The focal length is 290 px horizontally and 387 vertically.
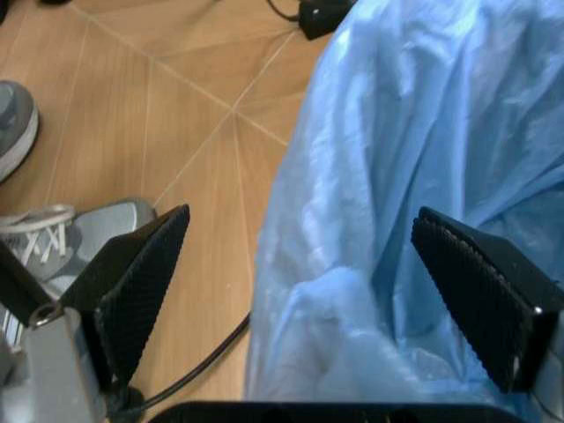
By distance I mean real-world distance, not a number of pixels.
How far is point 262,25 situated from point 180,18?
16.9cm

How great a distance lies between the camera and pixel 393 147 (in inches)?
6.71

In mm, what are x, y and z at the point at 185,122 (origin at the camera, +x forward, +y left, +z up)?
(451, 152, 106)

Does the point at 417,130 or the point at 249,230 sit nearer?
the point at 417,130

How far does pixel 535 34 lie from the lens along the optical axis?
0.493 ft

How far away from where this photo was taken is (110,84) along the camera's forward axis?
498 mm

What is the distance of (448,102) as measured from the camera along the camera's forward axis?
0.160 m

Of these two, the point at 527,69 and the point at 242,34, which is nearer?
the point at 527,69

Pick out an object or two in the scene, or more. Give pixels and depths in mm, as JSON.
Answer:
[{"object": "grey shoe", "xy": [18, 123], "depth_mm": 424}, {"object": "crinkly light-blue bag", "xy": [423, 176], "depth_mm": 182}]

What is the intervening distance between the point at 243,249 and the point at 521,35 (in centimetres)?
29.2

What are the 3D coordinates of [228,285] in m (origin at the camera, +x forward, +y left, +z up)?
(0.342, 0.063, -0.067)

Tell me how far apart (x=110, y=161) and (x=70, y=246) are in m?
0.159

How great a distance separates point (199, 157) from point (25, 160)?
0.903 feet

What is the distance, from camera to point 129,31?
558 millimetres

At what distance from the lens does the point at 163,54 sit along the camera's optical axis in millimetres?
525

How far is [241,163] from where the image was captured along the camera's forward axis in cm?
41.4

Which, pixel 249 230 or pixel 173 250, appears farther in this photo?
pixel 249 230

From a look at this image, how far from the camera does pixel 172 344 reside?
12.51 inches
